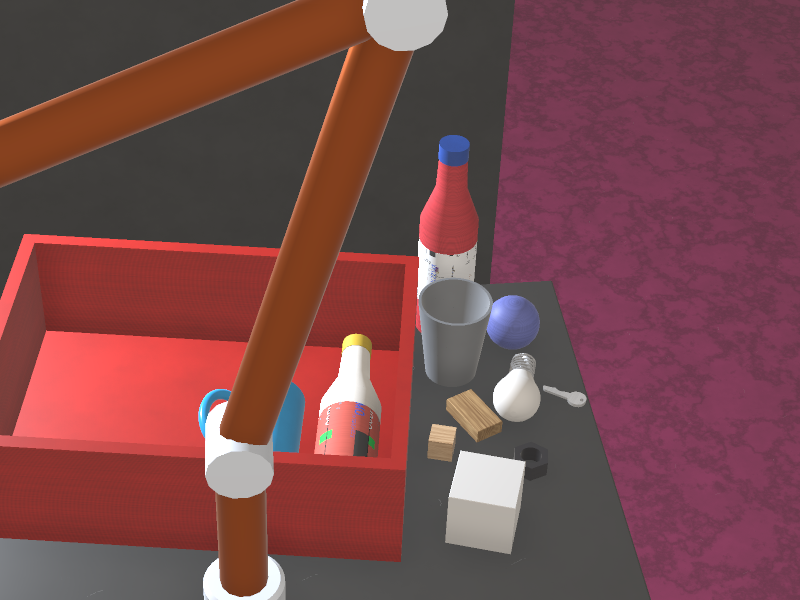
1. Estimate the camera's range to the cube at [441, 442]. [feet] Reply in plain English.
5.3ft from the camera.
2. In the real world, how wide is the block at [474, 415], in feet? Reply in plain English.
I'd estimate 0.1ft.
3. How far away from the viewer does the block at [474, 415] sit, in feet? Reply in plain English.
Close to 5.5ft.
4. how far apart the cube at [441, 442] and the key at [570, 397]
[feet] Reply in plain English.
I'd say 0.5ft.
